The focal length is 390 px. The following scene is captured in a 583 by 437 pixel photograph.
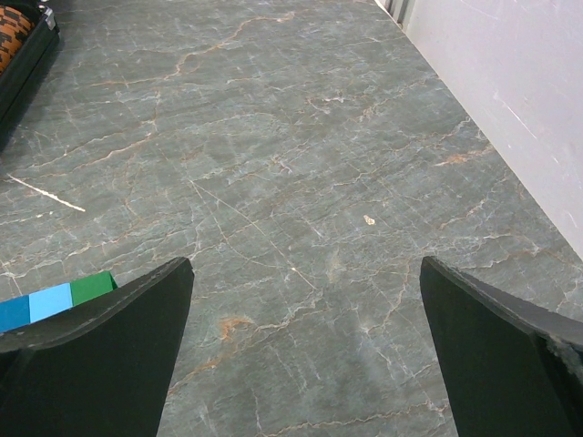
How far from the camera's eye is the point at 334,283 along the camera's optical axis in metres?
0.25

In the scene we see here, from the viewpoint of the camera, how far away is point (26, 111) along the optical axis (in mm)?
332

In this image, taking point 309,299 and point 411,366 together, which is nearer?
point 411,366

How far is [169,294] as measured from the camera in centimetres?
12.7

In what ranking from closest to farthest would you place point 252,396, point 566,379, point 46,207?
1. point 566,379
2. point 252,396
3. point 46,207

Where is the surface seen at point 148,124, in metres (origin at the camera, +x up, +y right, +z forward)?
(0.079, -0.119, 0.336)

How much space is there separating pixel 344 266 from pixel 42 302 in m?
0.17

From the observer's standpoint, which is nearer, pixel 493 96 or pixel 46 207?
pixel 46 207

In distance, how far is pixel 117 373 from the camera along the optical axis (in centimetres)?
9.4

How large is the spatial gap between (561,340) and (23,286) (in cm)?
26.8

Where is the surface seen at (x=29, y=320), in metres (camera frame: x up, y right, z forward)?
(-0.049, -0.125, 0.192)

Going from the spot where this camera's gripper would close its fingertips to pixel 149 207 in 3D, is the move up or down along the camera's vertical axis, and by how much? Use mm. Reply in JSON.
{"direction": "up", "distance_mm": 26}

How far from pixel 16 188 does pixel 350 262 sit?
0.780ft

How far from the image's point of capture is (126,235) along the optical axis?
0.870 feet

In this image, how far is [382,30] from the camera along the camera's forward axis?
1.570 ft

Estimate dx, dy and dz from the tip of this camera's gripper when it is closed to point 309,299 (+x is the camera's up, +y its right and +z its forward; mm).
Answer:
(-33, 5, 96)

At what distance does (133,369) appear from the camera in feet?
0.34

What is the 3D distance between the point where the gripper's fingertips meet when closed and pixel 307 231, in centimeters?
13.0

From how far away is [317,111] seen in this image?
0.37 m

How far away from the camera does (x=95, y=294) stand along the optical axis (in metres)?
0.20

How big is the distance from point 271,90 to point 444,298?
0.31 metres

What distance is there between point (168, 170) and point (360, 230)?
152 millimetres

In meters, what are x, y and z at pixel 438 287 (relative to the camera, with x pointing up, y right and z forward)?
(-0.023, 0.049, 0.130)

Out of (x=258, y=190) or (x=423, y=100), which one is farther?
(x=423, y=100)

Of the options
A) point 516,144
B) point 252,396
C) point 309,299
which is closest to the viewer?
point 252,396

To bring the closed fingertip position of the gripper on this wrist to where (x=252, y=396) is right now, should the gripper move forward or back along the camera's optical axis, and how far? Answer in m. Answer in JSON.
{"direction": "forward", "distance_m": 0.059}

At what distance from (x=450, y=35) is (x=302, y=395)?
0.44 m
